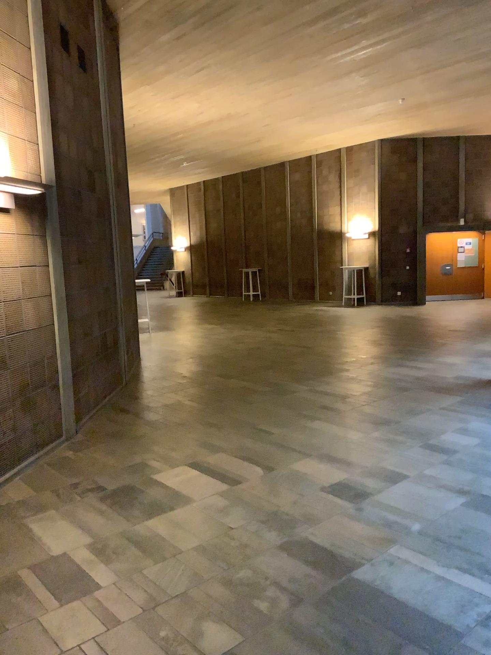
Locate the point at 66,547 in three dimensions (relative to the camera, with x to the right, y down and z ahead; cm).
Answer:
(-99, 126, 301)

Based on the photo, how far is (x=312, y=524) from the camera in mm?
3168

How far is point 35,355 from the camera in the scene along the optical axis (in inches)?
172

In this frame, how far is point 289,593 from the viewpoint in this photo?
2533 mm

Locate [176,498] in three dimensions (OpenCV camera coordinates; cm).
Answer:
(-45, 118, 358)

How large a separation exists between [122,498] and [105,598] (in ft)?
3.54

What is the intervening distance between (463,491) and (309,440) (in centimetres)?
140

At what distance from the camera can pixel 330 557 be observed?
281 cm

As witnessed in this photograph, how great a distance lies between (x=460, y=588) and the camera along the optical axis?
2.51 m

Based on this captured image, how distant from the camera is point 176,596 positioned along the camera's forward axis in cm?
254

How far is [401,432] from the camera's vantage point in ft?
15.2

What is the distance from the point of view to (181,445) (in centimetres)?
460

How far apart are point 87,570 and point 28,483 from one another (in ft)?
4.47

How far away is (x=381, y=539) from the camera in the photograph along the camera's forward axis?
2961 mm

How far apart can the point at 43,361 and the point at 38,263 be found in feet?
2.62

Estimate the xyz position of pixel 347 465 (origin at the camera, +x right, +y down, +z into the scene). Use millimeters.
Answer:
(766, 1076, 4023)
